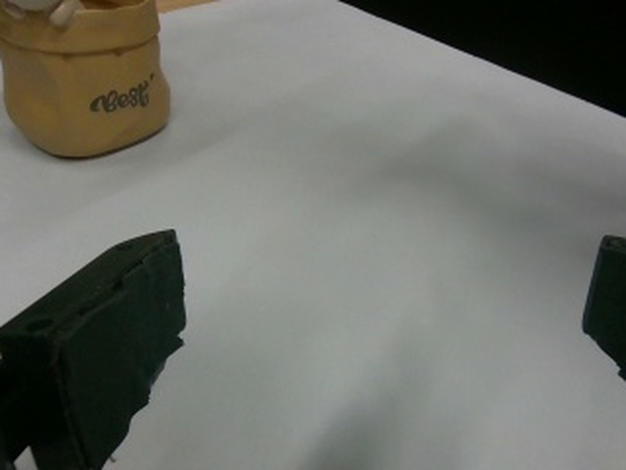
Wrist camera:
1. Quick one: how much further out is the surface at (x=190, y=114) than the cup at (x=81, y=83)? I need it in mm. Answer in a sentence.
That's about 78 mm.
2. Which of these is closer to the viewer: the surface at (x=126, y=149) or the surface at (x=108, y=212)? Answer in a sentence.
The closer one is the surface at (x=108, y=212).
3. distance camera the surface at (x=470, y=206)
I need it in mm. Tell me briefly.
Estimated at 267 mm.
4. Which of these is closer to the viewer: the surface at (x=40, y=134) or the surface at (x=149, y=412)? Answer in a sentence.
The surface at (x=149, y=412) is closer to the camera.
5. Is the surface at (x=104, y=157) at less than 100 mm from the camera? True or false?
False.
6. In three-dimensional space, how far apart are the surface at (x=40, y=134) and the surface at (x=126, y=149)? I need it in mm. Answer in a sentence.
It's about 43 mm.
